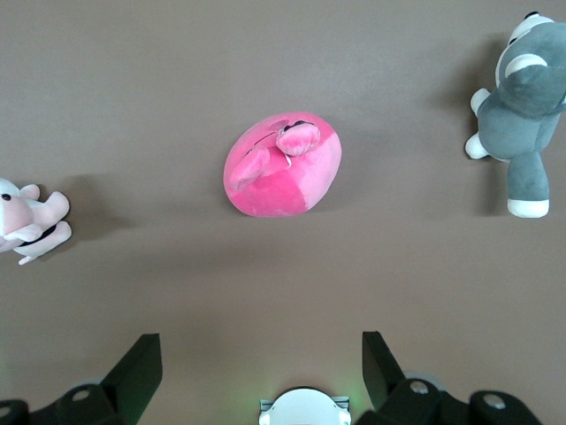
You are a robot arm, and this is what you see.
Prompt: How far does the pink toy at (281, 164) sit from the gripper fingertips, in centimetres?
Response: ~30.0 centimetres.

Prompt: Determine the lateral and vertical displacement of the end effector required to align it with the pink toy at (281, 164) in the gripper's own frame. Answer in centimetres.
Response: Right 0.9 centimetres, up 9.1 centimetres.

